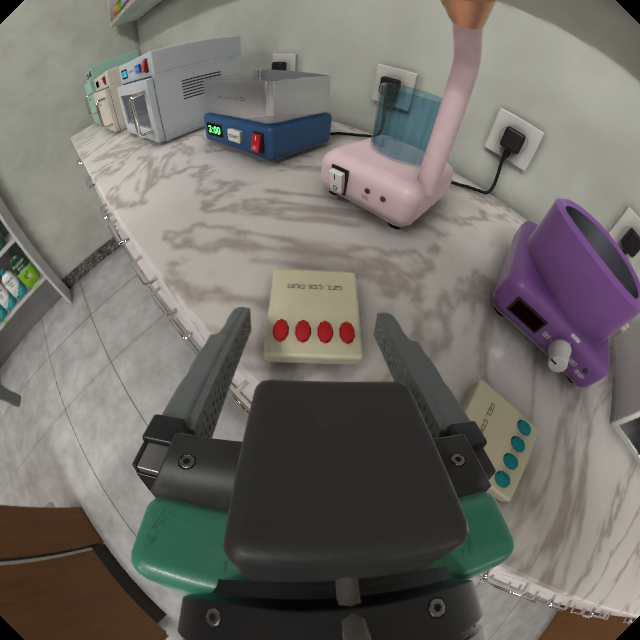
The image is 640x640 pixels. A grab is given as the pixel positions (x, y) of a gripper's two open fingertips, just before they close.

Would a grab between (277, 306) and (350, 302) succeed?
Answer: No

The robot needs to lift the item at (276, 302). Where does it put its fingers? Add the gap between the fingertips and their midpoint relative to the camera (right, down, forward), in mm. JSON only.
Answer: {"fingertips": [[257, 313], [369, 317]], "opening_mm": 90, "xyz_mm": [-5, -4, 207]}

